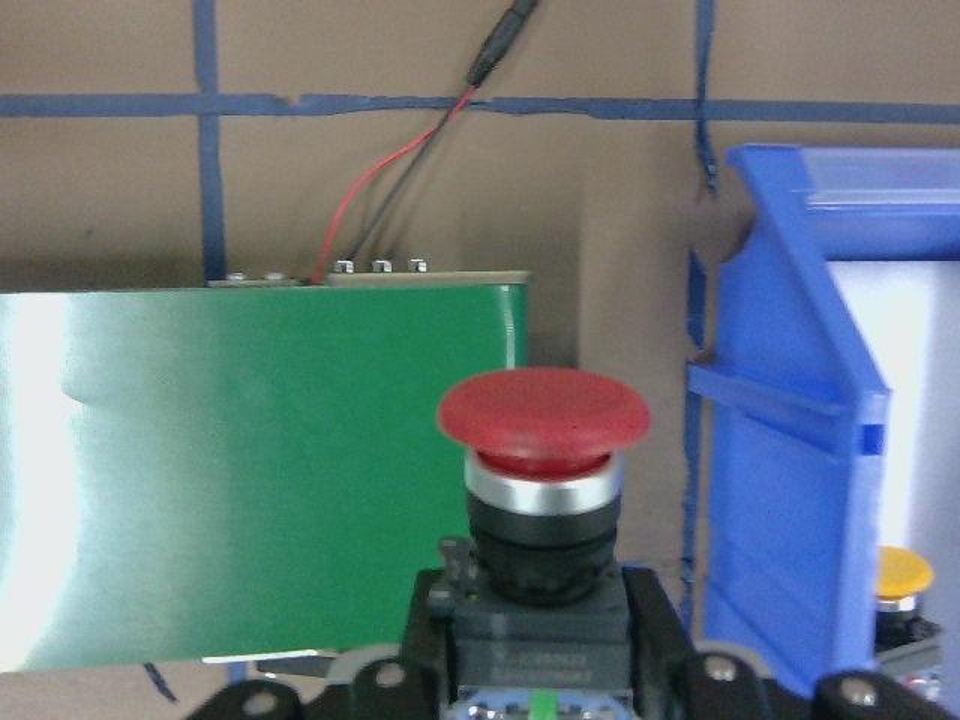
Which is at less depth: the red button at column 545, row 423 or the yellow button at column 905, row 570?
It looks like the red button is nearer.
